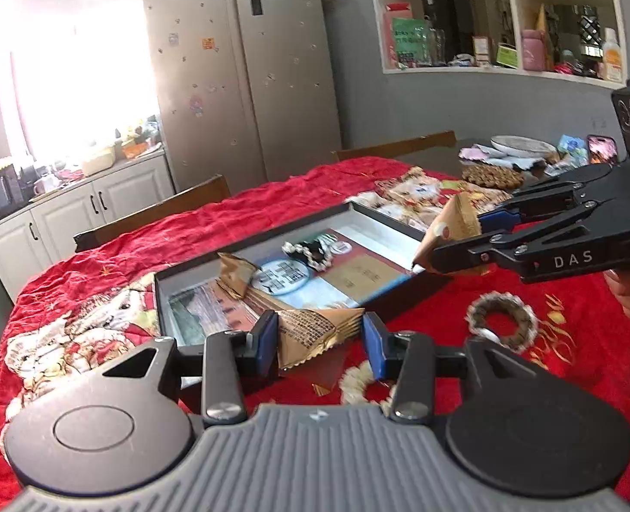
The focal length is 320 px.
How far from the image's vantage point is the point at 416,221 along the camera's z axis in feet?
1.556

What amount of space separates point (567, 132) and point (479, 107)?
0.361 m

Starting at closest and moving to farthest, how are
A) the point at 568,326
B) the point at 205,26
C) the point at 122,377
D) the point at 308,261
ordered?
1. the point at 122,377
2. the point at 568,326
3. the point at 308,261
4. the point at 205,26

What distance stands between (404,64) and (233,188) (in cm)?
99.5

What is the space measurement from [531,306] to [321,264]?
0.849 ft

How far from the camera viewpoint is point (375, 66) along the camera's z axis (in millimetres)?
1336

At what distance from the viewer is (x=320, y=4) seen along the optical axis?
1.316 metres

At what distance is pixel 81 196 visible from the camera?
4.707ft

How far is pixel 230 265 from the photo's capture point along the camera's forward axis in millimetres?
379

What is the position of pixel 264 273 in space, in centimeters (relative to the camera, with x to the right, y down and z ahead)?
(-6.6, 2.3, 41.8)

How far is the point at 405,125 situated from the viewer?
133.6cm

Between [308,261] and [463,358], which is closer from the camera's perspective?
[463,358]

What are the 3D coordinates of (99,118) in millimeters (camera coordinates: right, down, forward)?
(-1455, -896, 1652)

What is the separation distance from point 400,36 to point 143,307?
4.561 feet

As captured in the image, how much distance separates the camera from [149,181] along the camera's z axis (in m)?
1.612

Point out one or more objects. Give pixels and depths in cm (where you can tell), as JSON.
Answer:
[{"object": "black-and-white scrunchie", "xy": [311, 251], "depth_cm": 42.0}, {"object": "grey furry scrunchie", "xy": [503, 320], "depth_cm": 28.2}, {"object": "fridge", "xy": [242, 70], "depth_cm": 130.4}, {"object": "cream scrunchie", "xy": [358, 383], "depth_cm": 24.5}, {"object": "brown snack packet", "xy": [315, 333], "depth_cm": 14.2}, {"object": "shallow black box", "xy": [254, 256]}]

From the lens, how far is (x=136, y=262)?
1.639 feet

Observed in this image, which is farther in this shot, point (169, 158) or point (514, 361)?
point (169, 158)
